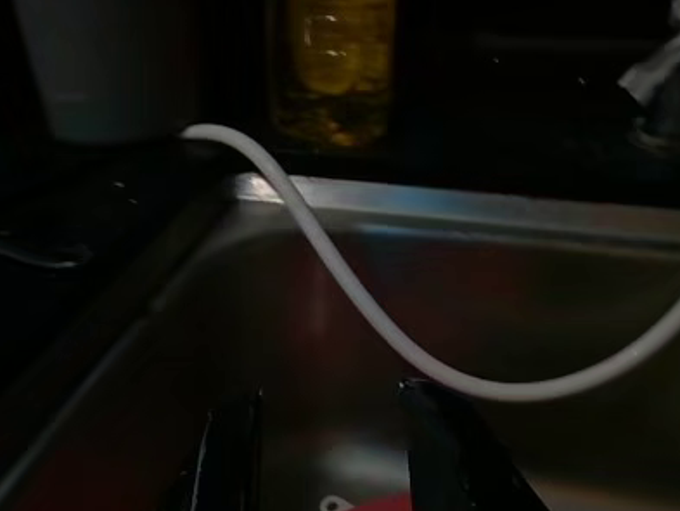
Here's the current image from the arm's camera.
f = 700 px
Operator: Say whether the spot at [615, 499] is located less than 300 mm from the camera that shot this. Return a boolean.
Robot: False
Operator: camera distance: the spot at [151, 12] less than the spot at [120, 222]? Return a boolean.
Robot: False
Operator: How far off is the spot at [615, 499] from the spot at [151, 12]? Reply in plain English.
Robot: They're about 414 mm apart.
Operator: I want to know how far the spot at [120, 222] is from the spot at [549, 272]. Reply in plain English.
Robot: 238 mm
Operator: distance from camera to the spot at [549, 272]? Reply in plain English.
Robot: The spot at [549, 272] sits about 406 mm away.
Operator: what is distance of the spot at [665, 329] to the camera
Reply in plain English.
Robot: Approximately 387 mm.
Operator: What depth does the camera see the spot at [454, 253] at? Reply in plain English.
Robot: Approximately 412 mm.
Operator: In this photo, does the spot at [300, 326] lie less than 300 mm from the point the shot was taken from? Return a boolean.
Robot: False
